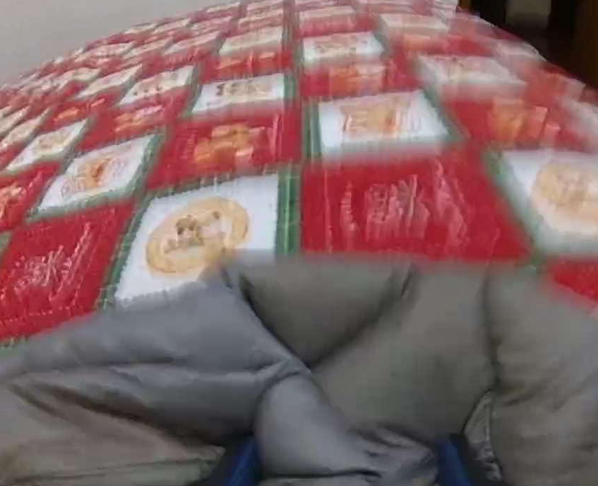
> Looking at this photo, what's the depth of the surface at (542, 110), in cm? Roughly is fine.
26
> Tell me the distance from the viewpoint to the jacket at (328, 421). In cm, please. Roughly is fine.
9
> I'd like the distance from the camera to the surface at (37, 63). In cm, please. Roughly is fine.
160
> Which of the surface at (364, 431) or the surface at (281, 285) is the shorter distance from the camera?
surface at (364, 431)
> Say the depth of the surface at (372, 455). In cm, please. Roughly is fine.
9
